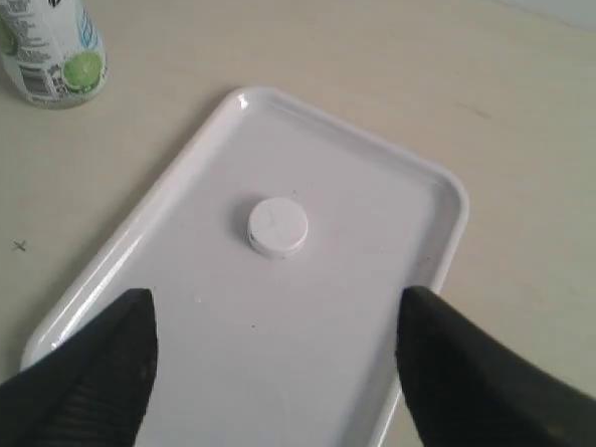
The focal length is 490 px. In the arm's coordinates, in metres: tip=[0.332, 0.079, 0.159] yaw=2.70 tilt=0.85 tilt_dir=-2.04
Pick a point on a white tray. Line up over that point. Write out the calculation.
White tray: at (275, 349)
Going straight down, the gripper lands at: (258, 401)
Gap right in the picture ≈ 0.011 m
Gap up in the picture ≈ 0.028 m
Picture right, in the arm's axes = (cos(yaw), sin(yaw)) = (cos(2.70), sin(2.70)) = (-0.904, 0.427)
Picture up, in the arm's axes = (-sin(yaw), cos(yaw)) = (-0.427, -0.904)
Move = gap right × picture right + gap up × picture up = 0.011 × (-0.904, 0.427) + 0.028 × (-0.427, -0.904) = (-0.022, -0.021) m
New position = tip + move = (0.332, 0.079) + (-0.022, -0.021) = (0.310, 0.058) m
Distance to move = √((-0.022)² + (-0.021)²) = 0.030 m
Lined up before the move (within 0.02 m)? 0.030 ≥ 0.02, so no
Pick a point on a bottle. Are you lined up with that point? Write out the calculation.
Bottle: at (51, 49)
Going straight down, the gripper lands at: (258, 401)
Gap right in the picture ≈ -0.143 m
Gap up in the picture ≈ 0.210 m
Picture right, in the arm's axes = (cos(yaw), sin(yaw)) = (cos(2.70), sin(2.70)) = (-0.904, 0.427)
Picture up, in the arm's axes = (-sin(yaw), cos(yaw)) = (-0.427, -0.904)
Move = gap right × picture right + gap up × picture up = -0.143 × (-0.904, 0.427) + 0.210 × (-0.427, -0.904) = (0.040, -0.251) m
New position = tip + move = (0.332, 0.079) + (0.040, -0.251) = (0.372, -0.172) m
Distance to move = √(0.040² + (-0.251)²) = 0.254 m
Lined up (within 0.02 m)? 0.254 ≥ 0.02, so no
